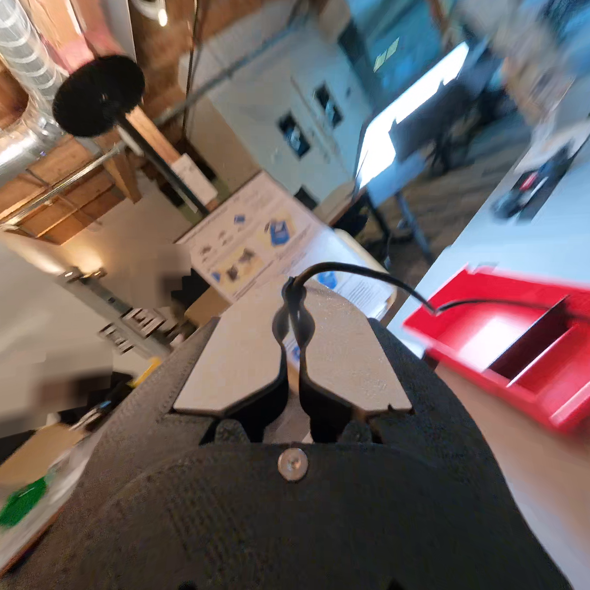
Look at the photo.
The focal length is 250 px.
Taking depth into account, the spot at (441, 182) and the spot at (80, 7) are 3.53 m apart.
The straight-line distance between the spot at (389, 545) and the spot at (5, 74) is 4.10 m.
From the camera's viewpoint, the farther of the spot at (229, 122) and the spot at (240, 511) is the spot at (229, 122).
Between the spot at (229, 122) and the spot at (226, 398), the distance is 5.36 m.
